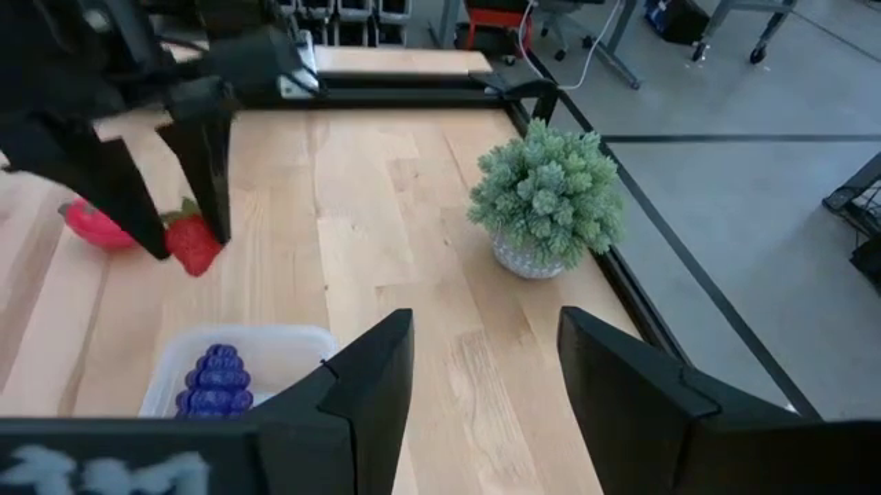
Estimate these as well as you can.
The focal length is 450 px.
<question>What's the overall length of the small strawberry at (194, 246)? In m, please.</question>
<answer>0.037m</answer>
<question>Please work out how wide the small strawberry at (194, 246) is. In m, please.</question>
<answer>0.024m</answer>
